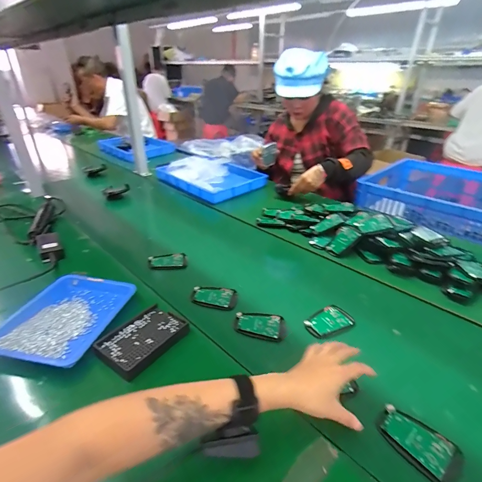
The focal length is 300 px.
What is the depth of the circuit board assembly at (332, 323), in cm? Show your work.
Opposite edges: (307, 330), (347, 313)
Actual size: about 8.6 cm
Size in the image = sqrt((347 - 307)^2 + (330 - 313)^2) = 43 px
Depth = focal length * actual size / size in the image = 300 * 8.6 / 43 = 60.0 cm
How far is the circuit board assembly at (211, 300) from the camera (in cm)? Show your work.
Opposite edges: (191, 294), (236, 300)
Actual size: about 9.8 cm
Size in the image = sqrt((236 - 191)^2 + (300 - 294)^2) = 45 px
Depth = focal length * actual size / size in the image = 300 * 9.8 / 45 = 65.3 cm
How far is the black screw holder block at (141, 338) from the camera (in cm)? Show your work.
Opposite edges: (107, 366), (171, 313)
Actual size: about 14.5 cm
Size in the image = sqrt((171 - 107)^2 + (366 - 313)^2) = 83 px
Depth = focal length * actual size / size in the image = 300 * 14.5 / 83 = 52.4 cm
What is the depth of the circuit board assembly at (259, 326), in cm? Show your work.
Opposite edges: (234, 322), (283, 329)
Actual size: about 9.6 cm
Size in the image = sqrt((283 - 234)^2 + (329 - 322)^2) = 49 px
Depth = focal length * actual size / size in the image = 300 * 9.6 / 49 = 58.8 cm
